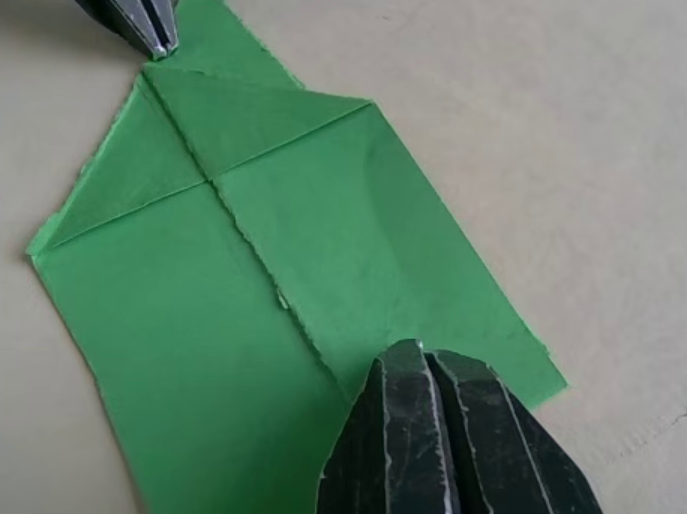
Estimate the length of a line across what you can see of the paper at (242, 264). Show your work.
True size ≈ 7.4 cm
Opposite edges: (86, 358), (413, 163)
Size in pixels = √((413 - 86)² + (358 - 163)²) = 381 px
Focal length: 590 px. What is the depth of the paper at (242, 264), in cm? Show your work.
Distance = focal length × true size / size in pixels = 590 × 7.4 / 381 = 11.5 cm
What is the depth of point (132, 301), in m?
0.111
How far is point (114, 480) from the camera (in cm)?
9.7
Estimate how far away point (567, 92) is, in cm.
13.5
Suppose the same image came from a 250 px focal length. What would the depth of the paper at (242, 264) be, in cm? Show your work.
Distance = focal length × true size / size in pixels = 250 × 7.4 / 381 = 4.9 cm
